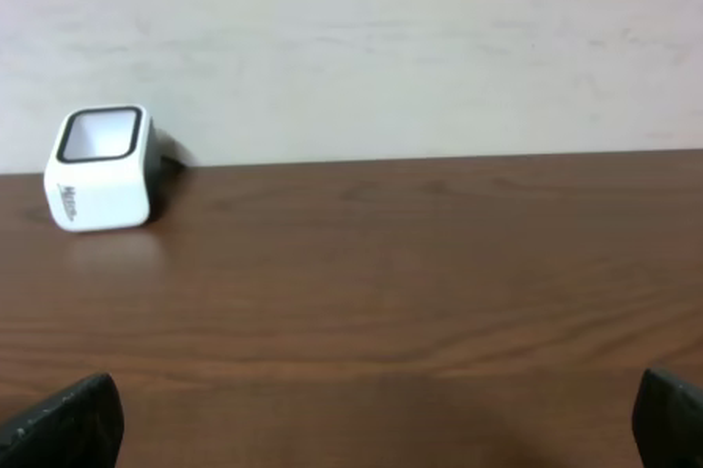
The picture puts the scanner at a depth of 456 mm.
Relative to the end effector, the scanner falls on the left.
